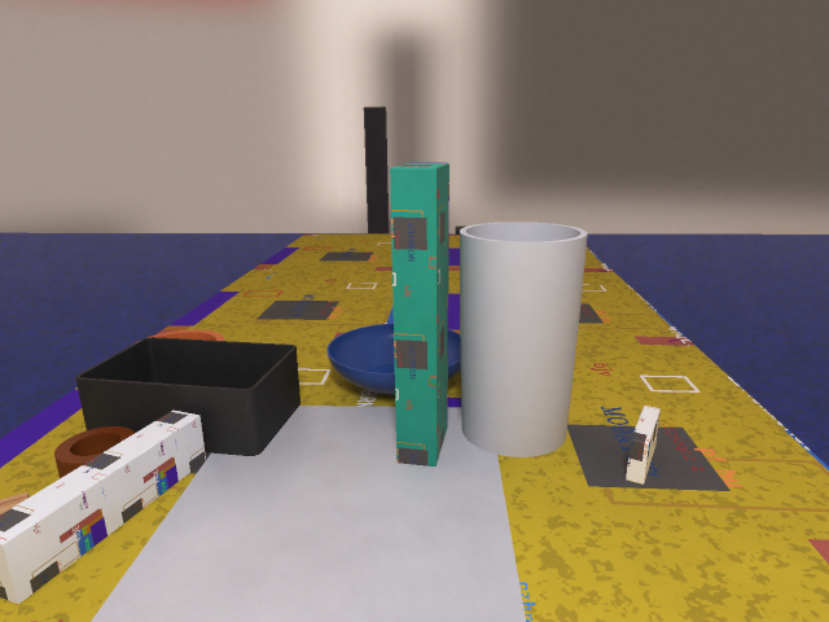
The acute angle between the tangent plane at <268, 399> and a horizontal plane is 90 deg.
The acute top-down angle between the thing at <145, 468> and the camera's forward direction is 20 deg.
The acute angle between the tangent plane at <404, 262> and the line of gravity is 0 deg.
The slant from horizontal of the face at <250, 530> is 0 deg.
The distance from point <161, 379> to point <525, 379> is 33 centimetres.
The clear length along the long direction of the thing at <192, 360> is 14 centimetres.
